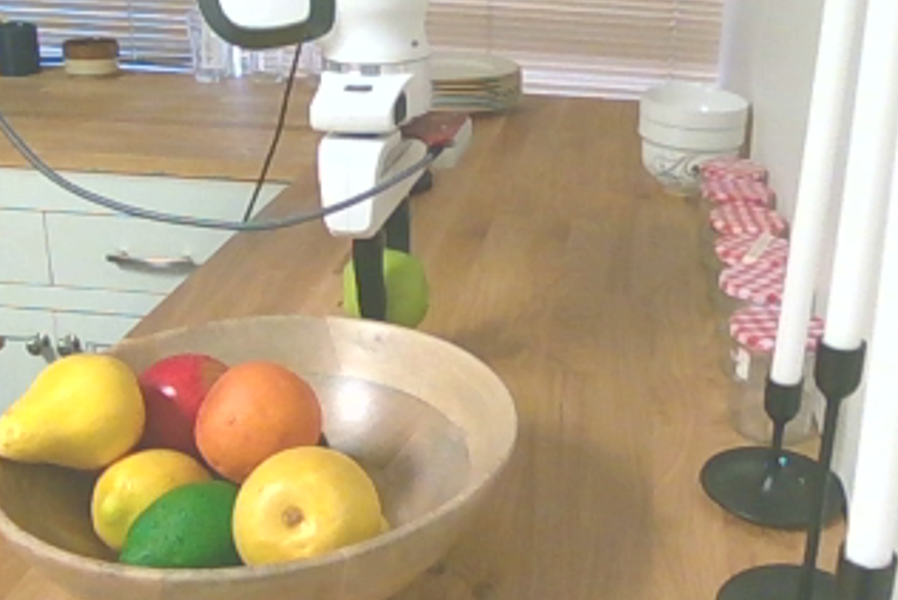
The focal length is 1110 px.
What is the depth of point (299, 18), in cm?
83.5
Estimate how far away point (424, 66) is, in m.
0.88
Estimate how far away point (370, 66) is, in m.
0.86
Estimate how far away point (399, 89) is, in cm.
85.5
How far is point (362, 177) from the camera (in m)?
0.83
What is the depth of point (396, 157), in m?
0.91
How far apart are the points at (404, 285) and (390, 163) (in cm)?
14.6
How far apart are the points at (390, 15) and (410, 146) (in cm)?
13.9
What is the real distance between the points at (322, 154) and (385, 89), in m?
0.07
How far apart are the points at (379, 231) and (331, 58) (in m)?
0.14
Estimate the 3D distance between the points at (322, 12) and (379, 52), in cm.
5.2
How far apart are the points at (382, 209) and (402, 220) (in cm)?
10.4
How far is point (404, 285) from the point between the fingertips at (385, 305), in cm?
3.5
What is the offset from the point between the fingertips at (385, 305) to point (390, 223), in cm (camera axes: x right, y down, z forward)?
0.3, -7.2, 1.1
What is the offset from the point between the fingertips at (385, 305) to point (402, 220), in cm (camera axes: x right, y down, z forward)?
1.4, -7.5, 0.9
